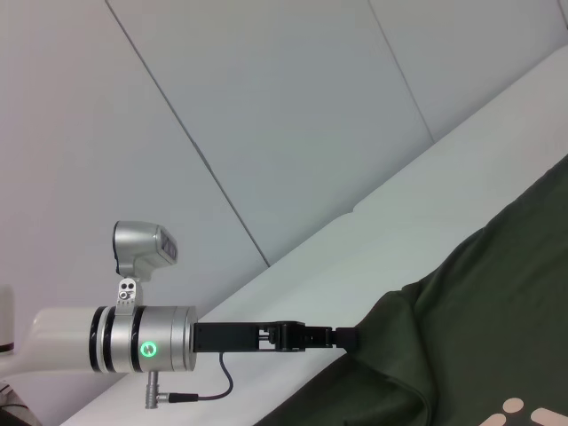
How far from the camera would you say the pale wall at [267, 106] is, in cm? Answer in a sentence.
The pale wall at [267, 106] appears at a camera distance of 85.0 cm.
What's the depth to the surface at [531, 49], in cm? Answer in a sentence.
The range from the camera to the surface at [531, 49] is 105.9 cm.
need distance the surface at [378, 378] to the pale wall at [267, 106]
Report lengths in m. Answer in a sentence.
The estimated distance from the pale wall at [267, 106] to the surface at [378, 378] is 0.514 m.
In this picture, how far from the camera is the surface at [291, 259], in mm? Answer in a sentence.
In camera coordinates, the surface at [291, 259] has a depth of 839 mm.
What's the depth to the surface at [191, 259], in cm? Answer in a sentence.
The distance from the camera to the surface at [191, 259] is 82.2 cm.
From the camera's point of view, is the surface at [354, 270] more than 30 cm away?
Yes
